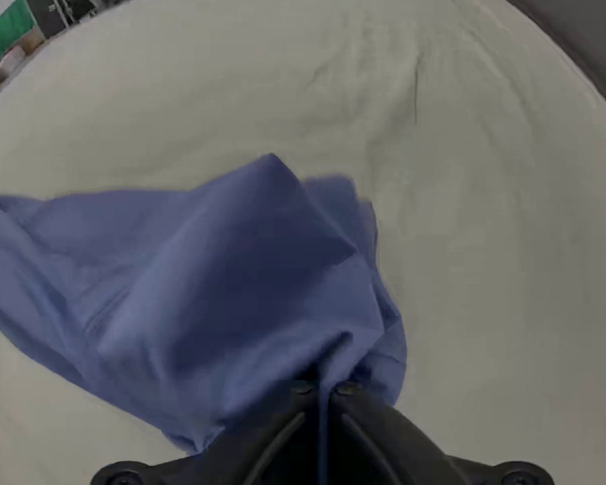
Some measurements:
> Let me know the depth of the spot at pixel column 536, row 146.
Estimated at 20 centimetres.
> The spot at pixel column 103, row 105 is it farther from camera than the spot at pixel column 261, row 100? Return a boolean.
True
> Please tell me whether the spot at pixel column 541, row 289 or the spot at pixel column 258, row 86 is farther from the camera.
The spot at pixel column 258, row 86, by depth.
